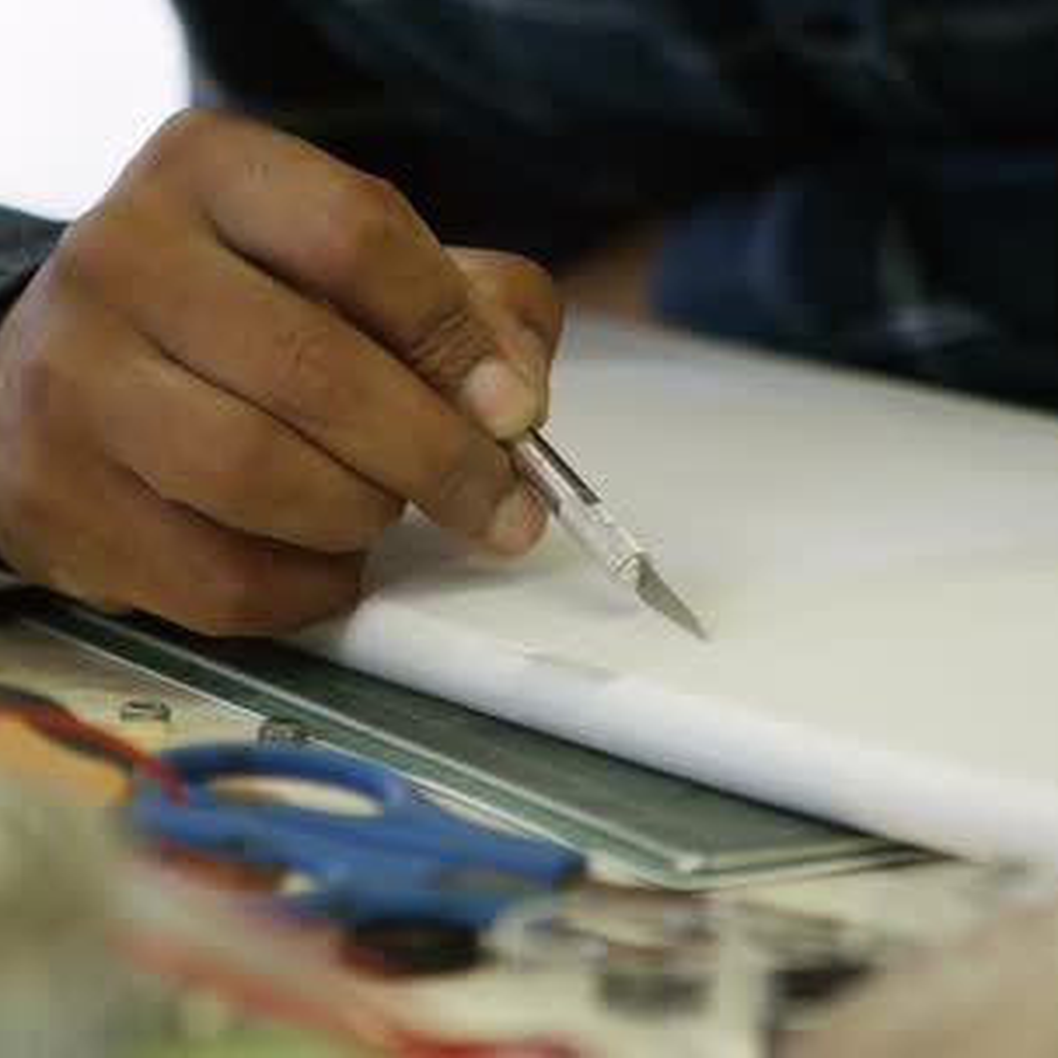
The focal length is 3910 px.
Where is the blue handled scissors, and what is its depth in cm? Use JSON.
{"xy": [347, 843], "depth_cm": 93.2}
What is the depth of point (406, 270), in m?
1.124
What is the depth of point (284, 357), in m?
1.123
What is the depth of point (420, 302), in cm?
112.9
